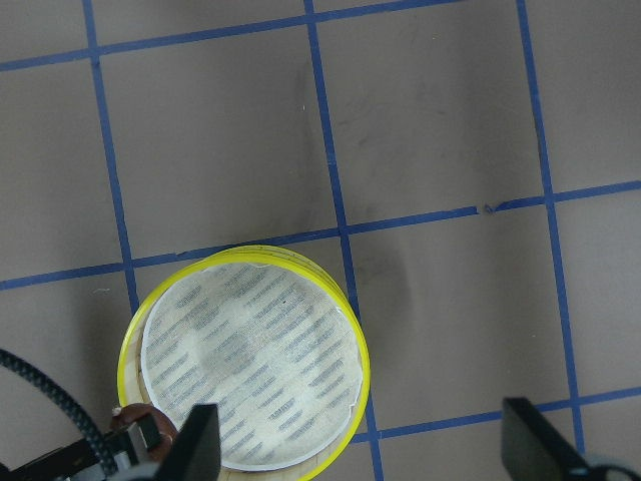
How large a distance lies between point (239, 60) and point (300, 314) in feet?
0.943

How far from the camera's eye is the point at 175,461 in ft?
0.366

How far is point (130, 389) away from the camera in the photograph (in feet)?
1.409

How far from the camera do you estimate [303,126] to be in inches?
20.39

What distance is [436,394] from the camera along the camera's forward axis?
21.10 inches

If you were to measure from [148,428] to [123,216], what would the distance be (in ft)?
0.846

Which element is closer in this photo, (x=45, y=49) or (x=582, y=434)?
(x=45, y=49)

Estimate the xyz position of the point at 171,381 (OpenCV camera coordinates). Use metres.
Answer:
(-0.149, 0.138, 0.444)

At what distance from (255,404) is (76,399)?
228 mm

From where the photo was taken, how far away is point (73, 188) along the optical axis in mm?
514

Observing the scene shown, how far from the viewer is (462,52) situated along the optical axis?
519 millimetres

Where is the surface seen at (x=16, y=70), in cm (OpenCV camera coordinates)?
(-34.2, -18.4, 50.6)

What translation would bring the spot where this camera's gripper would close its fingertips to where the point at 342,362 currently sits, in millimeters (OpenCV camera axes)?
(4, 59, 284)

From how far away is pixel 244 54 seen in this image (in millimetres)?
513

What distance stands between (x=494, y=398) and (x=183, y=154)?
451 millimetres

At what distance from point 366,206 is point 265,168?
4.74 inches

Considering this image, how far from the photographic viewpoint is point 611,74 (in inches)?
20.59

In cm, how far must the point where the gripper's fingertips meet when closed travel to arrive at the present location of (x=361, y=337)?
25.0

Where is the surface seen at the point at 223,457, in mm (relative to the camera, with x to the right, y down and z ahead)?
(-101, 217, 456)

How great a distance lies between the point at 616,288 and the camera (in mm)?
535

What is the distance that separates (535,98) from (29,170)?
1.876 ft

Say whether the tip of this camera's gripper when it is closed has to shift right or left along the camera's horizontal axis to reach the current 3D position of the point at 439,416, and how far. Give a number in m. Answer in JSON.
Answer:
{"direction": "right", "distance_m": 0.120}

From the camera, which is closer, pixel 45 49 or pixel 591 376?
pixel 45 49

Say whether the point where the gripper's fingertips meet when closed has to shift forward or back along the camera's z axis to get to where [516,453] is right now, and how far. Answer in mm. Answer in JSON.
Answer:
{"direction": "back", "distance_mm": 24}
